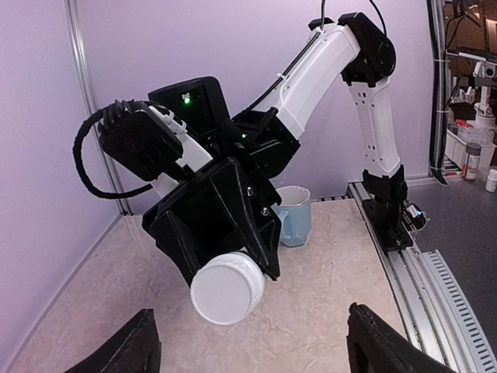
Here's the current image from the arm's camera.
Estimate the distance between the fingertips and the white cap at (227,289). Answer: 0.022 meters
